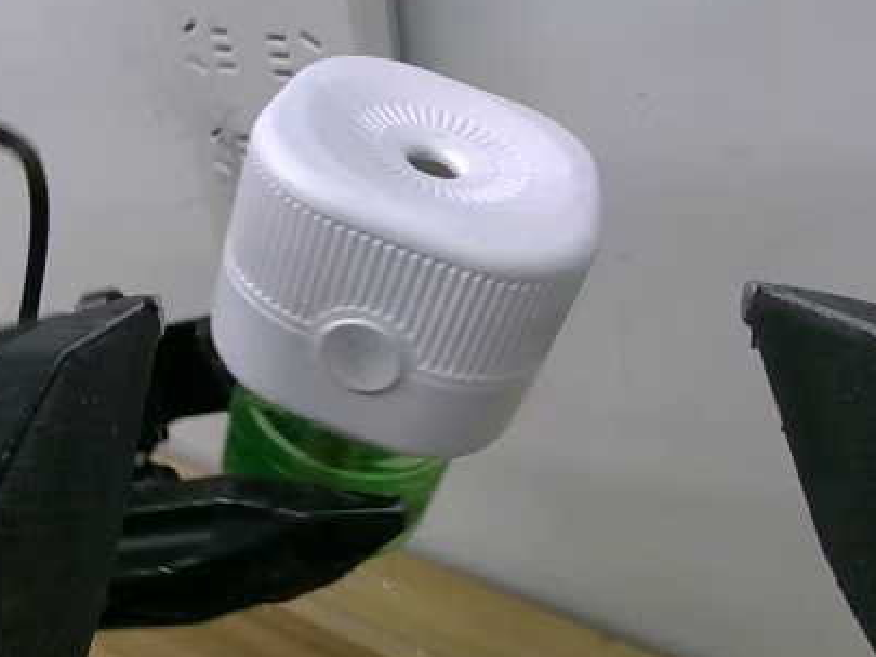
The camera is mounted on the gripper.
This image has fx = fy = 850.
> If the green liquid bottle located at (280, 446) marks the destination, how far should the small white rounded plastic heater located at (414, 240) travel left/right, up/down and forward/back as the camera sees it? In m, please. Positive means right and up and forward. Return JSON.
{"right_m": -0.021, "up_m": -0.034, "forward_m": 0.036}
> Is the width of the small white rounded plastic heater under 0.02 metres? Return JSON.
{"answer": false}
